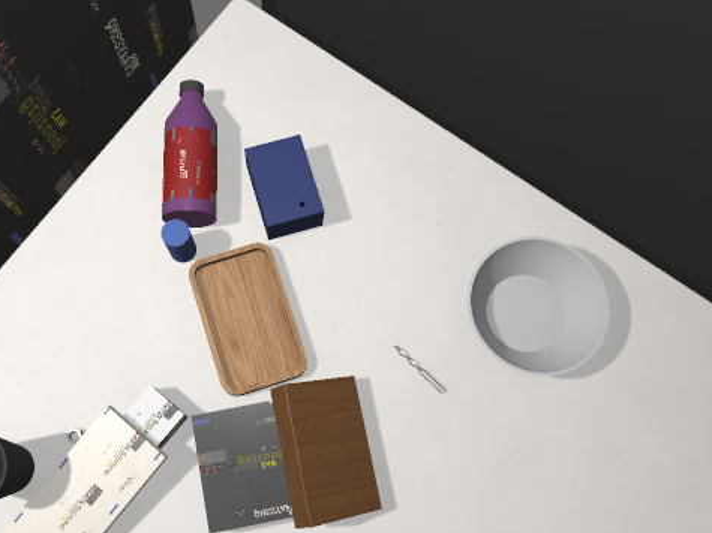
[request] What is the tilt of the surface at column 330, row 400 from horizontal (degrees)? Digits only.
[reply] 31
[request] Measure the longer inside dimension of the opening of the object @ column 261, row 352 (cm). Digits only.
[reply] 15.3
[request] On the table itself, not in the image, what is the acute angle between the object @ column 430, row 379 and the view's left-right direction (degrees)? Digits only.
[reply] 43
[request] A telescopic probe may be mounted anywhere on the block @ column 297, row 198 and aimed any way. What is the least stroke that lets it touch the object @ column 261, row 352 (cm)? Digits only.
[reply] 1.1
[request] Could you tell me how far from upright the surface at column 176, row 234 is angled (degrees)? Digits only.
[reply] 90
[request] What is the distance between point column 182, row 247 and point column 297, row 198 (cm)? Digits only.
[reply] 14.4
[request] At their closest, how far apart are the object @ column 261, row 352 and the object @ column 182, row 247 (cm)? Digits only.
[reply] 1.0
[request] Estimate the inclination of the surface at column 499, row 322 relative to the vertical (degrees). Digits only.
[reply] 89
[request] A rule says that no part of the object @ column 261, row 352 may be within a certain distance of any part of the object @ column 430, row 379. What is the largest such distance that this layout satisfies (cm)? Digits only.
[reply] 10.3
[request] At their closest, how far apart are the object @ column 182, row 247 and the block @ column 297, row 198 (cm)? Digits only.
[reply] 8.6
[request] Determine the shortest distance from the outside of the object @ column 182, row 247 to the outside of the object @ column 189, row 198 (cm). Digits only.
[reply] 1.2
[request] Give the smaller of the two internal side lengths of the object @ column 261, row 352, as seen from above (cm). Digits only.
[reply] 8.9
